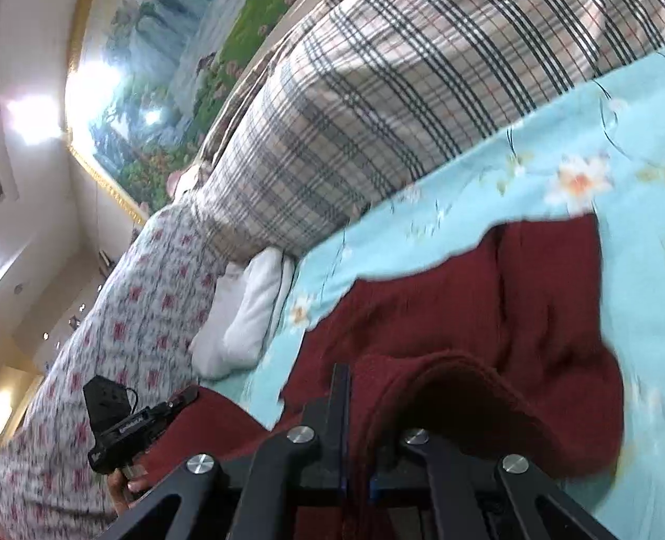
**how far away is the spot at pixel column 304, row 70 from the camera in this shot
[A] 846 mm
[B] 2537 mm
[C] 489 mm
[D] 1465 mm**
C

**Find the depth of the spot at pixel column 267, row 460.
[A] 39 mm
[B] 68 mm**
B

**What's the z-distance of the spot at pixel column 210, row 36 from the camera?
[A] 1479 mm
[B] 688 mm**
B

**Compute the norm of the vector from the spot at pixel column 368, row 266 to the spot at pixel column 267, row 460.
[A] 3519 mm
[B] 969 mm
[C] 1846 mm
[D] 508 mm**
D

